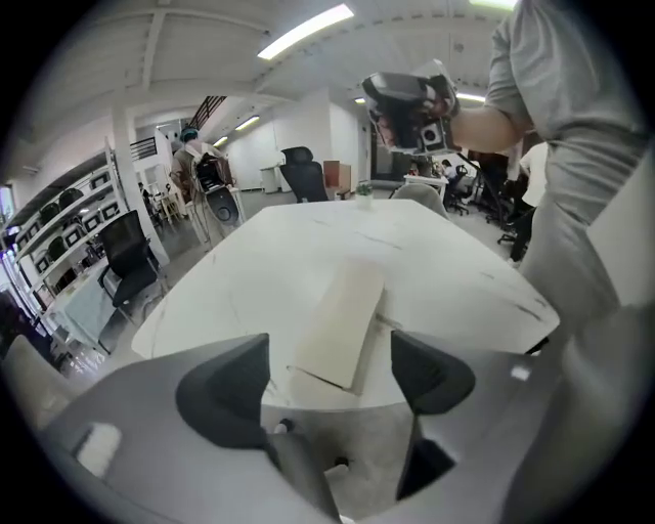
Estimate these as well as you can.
As for the spot at pixel (x=352, y=207) and the spot at pixel (x=339, y=180), the farther away is the spot at pixel (x=339, y=180).
distance from the spot at pixel (x=357, y=398) to the spot at pixel (x=339, y=180) is roughly 3.83 m
Seen from the camera, the spot at pixel (x=357, y=398) lies at a depth of 0.11 m.
The spot at pixel (x=358, y=175) and the spot at pixel (x=441, y=302) differ in depth, and the closer of them is the spot at pixel (x=441, y=302).
